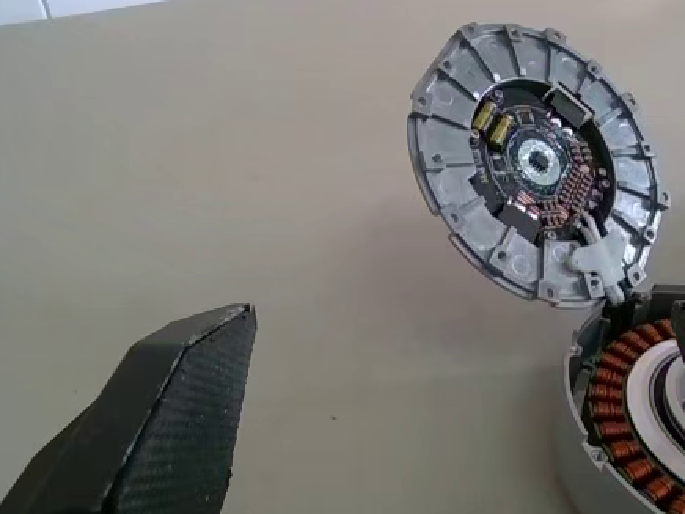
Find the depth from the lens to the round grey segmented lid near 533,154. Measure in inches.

6.4

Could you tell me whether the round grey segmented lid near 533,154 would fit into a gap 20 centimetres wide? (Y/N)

Y

